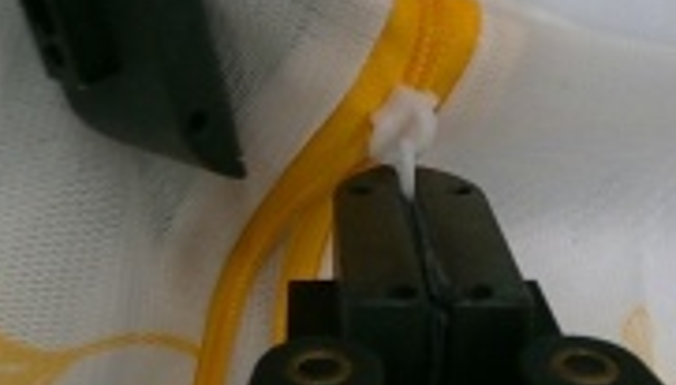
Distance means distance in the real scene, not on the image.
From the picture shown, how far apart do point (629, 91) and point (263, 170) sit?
0.306 feet

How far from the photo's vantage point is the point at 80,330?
0.345 ft

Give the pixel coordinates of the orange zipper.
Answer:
[423,42]

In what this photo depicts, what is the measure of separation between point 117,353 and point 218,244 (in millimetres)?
19

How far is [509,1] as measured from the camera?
15.9 cm

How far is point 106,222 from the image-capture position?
10.7 centimetres

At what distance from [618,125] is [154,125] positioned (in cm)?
10.6

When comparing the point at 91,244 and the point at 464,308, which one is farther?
the point at 91,244

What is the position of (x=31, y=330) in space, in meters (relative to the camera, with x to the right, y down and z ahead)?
(-0.043, 0.019, 0.114)

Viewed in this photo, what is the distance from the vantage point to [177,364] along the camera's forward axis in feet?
0.35

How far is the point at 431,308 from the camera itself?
6.9 centimetres

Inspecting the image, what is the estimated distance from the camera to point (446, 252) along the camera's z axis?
7.7 centimetres

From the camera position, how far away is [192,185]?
107 millimetres

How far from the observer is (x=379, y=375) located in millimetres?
61

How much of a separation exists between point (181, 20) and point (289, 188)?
30 mm

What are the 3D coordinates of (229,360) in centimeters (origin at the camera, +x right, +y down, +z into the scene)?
(-1.4, 2.2, 10.8)

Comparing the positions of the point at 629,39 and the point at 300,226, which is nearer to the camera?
the point at 300,226

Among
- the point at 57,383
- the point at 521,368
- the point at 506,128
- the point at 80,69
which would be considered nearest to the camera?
the point at 521,368
